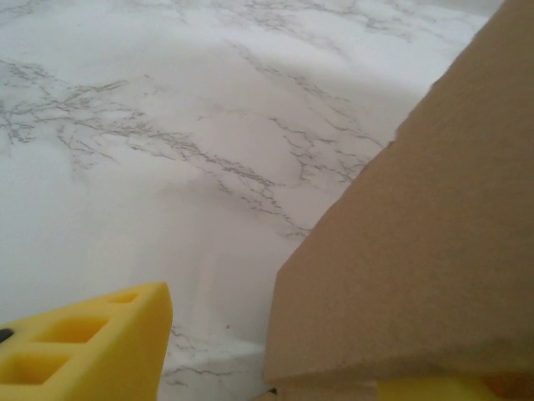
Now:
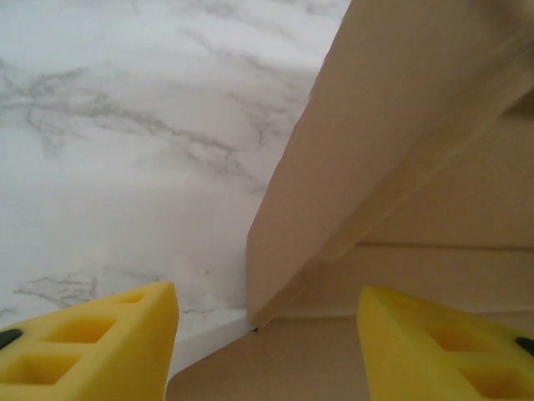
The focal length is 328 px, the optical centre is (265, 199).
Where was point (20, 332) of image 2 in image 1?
on the gripper
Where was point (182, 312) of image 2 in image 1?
[195, 372]
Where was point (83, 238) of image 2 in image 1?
[98, 274]
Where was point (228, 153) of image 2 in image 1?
[264, 187]
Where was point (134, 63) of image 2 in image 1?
[174, 78]
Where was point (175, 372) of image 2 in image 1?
out of view
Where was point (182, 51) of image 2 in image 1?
[226, 67]
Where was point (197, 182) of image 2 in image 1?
[227, 219]
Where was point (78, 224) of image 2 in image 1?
[96, 257]
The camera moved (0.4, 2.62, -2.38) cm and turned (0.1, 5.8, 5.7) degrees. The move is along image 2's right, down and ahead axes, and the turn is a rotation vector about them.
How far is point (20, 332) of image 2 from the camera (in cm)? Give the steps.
Same point in image 1: it moves with the camera, so can't triangulate
Estimated depth: about 6.5 cm
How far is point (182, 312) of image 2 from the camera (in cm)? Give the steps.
Same point in image 1: (195, 372)
Lens distortion: small
With the camera's turn undone = (195, 372) rotated by (-0.1, -5.8, -5.7) degrees = (178, 385)
Disparity in y = 385 - 312 = 73 px
Pixels from centre = 385 - 199 = 186 px
Depth = (focal length * move down - pixels from centre * move ahead) / disparity = (328 * 2.62 - 186 * (-2.38)) / 73 = (859.36 - (-442.68)) / 73 = 1302.04 / 73 = 17.8 cm
